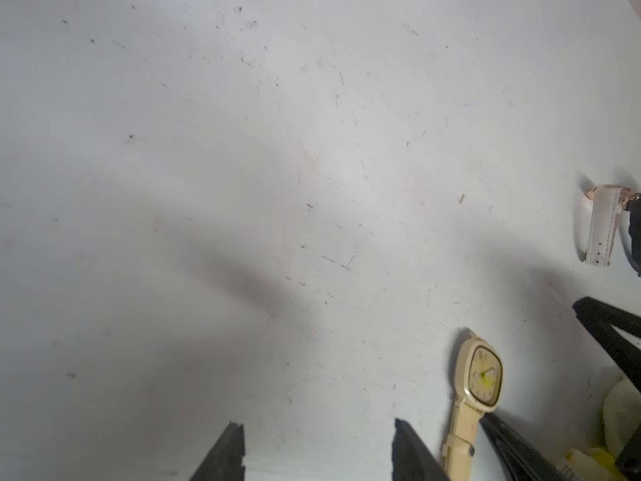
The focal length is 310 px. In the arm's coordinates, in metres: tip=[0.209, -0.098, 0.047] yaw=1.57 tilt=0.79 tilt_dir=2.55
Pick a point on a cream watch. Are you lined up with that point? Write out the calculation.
Cream watch: pixel (477, 372)
Going straight down, the gripper lands at: (269, 405)
Error right in the picture ≈ 0.118 m
Error up in the picture ≈ 0.004 m
Picture right, in the arm's axes = (cos(yaw), sin(yaw)) = (cos(1.57), sin(1.57)) = (0.001, 1.000)
Picture up, in the arm's axes = (-sin(yaw), cos(yaw)) = (-1.000, 0.001)
Move = error right × picture right + error up × picture up = 0.118 × (0.001, 1.000) + 0.004 × (-1.000, 0.001) = (-0.004, 0.118) m
Goal = tip + move = (0.209, -0.098) + (-0.004, 0.118) = (0.205, 0.020) m
Distance to move = √((-0.004)² + 0.118²) = 0.118 m
Lined up (within 0.02 m)? 0.118 ≥ 0.02, so no
